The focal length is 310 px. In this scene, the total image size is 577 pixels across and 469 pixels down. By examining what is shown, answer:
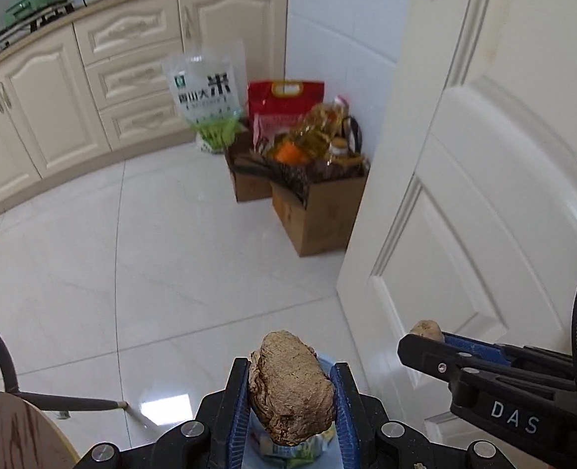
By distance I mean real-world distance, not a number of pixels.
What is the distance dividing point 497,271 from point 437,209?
0.439 feet

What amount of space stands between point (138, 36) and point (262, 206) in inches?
37.22

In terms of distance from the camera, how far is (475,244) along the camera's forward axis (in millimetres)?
333

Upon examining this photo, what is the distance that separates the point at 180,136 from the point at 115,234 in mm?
640

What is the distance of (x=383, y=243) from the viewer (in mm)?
588

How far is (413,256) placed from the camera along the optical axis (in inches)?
19.39

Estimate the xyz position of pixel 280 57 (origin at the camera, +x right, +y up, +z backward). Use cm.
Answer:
(-3.7, 83.8, -132.3)

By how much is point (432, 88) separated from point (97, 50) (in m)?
1.349

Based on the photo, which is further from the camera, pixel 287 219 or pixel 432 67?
pixel 287 219

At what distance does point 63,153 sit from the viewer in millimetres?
1293

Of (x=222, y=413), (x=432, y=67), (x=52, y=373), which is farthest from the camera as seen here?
(x=52, y=373)

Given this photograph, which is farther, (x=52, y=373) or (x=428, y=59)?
(x=52, y=373)

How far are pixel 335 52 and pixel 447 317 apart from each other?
2.784 feet

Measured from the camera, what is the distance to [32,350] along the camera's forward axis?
0.754 metres

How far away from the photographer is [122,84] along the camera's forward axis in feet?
3.872

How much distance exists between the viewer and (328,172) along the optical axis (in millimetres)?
840

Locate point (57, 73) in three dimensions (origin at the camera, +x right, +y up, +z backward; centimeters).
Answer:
(-101.4, 77.9, -99.6)

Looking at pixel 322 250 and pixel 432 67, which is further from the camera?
pixel 322 250

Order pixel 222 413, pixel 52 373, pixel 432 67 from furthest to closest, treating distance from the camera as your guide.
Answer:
pixel 52 373
pixel 432 67
pixel 222 413

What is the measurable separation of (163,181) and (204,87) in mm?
449

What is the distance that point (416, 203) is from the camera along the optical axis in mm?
461

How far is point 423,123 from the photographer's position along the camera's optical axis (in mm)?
400

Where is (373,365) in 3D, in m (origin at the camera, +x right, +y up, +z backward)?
(0.209, -0.313, -0.702)
